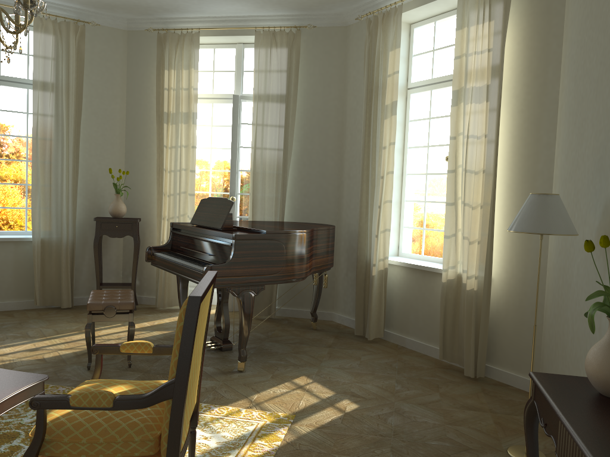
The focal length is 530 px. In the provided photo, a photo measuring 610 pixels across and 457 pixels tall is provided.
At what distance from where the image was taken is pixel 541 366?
4.11 m

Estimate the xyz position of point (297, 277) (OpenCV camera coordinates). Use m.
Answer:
(-0.07, 0.43, 4.62)

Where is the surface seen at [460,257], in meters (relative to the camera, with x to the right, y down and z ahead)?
(1.39, 0.26, 4.72)

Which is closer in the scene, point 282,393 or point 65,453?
point 65,453

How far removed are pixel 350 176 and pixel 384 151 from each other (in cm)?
90

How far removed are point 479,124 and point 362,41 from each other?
2151 millimetres

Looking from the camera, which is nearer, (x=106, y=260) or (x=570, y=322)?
(x=570, y=322)

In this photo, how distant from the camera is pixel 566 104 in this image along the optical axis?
3805mm

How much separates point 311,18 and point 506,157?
305 cm

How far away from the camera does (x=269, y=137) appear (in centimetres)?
625

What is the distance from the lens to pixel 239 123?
21.4 feet

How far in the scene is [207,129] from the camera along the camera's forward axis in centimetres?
690

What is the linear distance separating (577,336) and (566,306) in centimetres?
31

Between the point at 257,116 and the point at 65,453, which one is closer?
the point at 65,453

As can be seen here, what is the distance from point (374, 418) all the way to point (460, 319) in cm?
147

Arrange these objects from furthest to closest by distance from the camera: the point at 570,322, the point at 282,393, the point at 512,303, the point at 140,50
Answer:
the point at 140,50, the point at 512,303, the point at 282,393, the point at 570,322

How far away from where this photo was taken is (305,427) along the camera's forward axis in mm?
3382

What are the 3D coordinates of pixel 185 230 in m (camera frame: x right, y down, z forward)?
(-1.18, 0.02, 5.24)

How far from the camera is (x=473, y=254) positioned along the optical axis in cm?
443

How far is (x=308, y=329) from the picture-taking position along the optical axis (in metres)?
5.88

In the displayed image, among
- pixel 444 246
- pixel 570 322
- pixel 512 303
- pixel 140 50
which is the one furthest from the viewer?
pixel 140 50

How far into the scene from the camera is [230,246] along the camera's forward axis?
14.2 feet

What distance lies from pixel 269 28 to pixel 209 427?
461 centimetres
